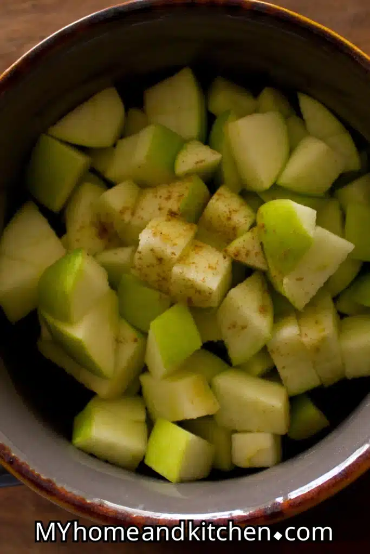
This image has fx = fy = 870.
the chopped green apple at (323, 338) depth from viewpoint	31 centimeters
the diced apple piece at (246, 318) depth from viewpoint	31 centimeters
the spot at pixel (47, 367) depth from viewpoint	34 centimeters
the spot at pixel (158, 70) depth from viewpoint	33 centimeters
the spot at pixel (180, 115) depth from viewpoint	33 centimeters
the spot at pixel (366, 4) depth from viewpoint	35 centimeters
